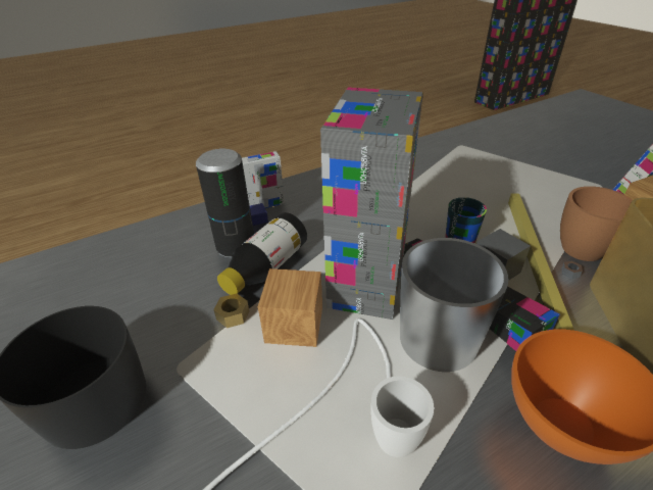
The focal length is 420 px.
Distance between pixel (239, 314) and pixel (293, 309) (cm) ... 8.0
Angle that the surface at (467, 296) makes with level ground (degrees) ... 86
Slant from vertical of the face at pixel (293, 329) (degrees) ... 0
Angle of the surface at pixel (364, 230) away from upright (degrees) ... 0
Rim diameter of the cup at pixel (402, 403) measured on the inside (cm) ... 4.0
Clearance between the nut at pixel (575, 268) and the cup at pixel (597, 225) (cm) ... 1.4
